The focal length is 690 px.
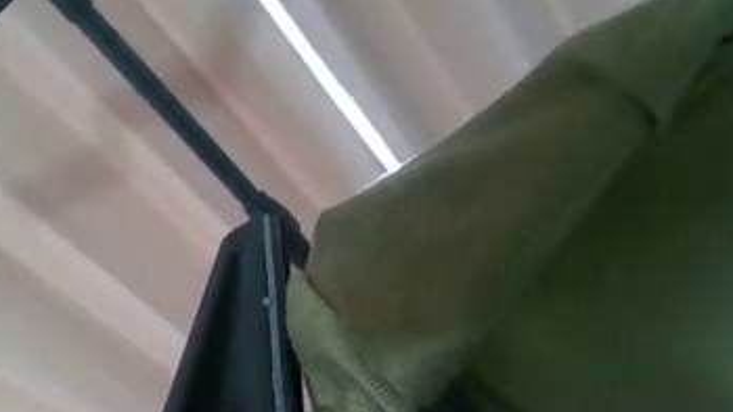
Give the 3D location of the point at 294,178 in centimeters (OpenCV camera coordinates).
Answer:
(-10.2, -3.6, 93.6)

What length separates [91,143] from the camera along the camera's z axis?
803mm

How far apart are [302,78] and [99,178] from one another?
28.0 cm

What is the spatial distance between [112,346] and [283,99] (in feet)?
1.548

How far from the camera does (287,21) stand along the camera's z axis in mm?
777

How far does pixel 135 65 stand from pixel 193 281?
52.3cm

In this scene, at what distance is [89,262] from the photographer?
0.887m

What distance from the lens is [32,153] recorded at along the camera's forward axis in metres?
0.779

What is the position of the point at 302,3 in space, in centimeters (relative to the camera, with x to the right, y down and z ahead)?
(-7.4, -21.8, 76.8)

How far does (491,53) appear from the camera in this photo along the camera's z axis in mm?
885

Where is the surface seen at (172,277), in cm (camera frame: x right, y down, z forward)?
(-27.8, 10.0, 95.4)

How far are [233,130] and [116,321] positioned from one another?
346mm

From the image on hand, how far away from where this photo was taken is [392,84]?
87.2cm

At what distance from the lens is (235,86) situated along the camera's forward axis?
828 mm

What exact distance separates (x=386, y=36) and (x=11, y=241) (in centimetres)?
53.5

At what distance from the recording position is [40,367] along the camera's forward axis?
3.204 feet

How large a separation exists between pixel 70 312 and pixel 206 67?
1.364 ft

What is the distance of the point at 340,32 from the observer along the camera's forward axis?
0.803 metres
